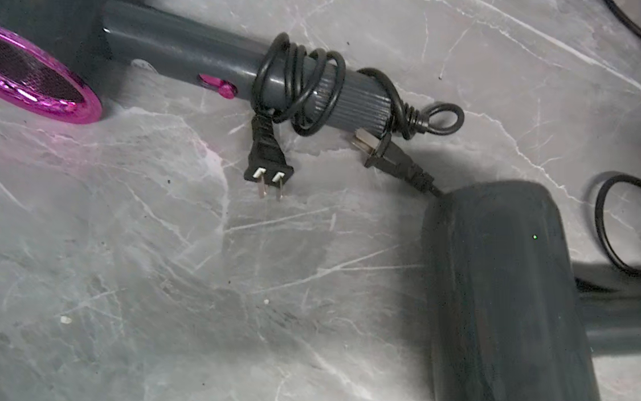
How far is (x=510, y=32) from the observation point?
0.295 metres

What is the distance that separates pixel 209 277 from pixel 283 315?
4.8 centimetres

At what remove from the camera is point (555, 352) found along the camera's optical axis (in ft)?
0.471

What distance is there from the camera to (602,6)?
12.10 inches

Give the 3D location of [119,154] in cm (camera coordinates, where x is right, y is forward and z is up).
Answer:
(-12.2, 25.5, 2.5)

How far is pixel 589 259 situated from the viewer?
9.18 inches

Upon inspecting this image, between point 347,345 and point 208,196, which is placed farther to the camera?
point 208,196

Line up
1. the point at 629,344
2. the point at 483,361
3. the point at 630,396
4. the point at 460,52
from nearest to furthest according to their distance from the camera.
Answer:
the point at 483,361 < the point at 629,344 < the point at 630,396 < the point at 460,52

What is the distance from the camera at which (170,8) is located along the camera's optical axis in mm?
294

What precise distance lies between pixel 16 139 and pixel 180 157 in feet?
0.314

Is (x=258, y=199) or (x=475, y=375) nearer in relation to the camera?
(x=475, y=375)

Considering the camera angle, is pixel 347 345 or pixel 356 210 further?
pixel 356 210

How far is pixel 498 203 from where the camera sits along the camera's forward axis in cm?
16.7

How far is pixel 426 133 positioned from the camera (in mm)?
262

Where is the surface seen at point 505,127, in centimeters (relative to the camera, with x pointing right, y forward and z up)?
(13.4, 26.6, 4.9)

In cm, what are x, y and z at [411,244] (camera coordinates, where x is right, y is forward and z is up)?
(5.8, 23.6, -2.7)

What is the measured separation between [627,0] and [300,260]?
1.131 ft

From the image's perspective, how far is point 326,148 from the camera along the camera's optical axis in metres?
0.259

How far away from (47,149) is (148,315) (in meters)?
0.117

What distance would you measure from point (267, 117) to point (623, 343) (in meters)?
0.235

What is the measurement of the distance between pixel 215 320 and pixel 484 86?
237 mm

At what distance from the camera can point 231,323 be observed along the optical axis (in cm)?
22.0

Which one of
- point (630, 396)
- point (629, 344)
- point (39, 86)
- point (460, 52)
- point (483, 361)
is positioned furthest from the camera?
point (460, 52)
